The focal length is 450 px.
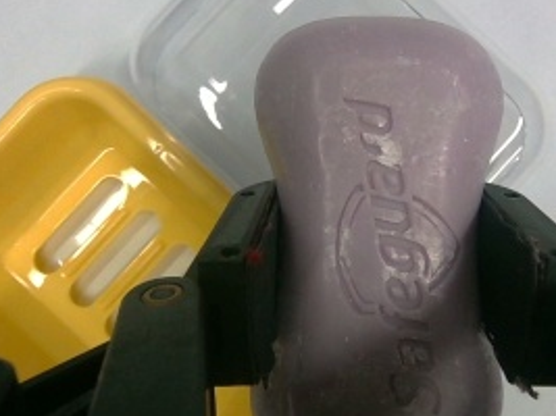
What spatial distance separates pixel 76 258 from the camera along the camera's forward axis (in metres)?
0.170

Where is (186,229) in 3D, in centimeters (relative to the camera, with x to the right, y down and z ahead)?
(-3.2, 0.8, 16.5)

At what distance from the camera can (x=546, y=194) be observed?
6.27 inches

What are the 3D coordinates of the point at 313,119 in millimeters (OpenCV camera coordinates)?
(6, -14, 71)

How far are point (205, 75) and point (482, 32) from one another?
107mm

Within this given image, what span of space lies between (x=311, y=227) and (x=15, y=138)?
0.111m

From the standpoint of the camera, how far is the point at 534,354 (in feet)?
0.212

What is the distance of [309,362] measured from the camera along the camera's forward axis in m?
0.071

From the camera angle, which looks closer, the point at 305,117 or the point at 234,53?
the point at 305,117

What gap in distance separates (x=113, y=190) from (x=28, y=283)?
44 mm

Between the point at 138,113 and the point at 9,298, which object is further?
the point at 9,298

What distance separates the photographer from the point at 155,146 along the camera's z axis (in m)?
0.142

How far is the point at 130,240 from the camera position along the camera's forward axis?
16.8 centimetres

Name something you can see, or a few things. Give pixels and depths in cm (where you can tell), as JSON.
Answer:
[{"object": "clear plastic lid", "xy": [194, 69]}, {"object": "yellow soap dish", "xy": [48, 236], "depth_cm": 17.0}]

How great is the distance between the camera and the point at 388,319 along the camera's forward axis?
68 mm

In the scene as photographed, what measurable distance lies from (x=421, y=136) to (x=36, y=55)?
16.8cm

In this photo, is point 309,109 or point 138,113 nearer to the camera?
point 309,109

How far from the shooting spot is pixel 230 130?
6.84 inches
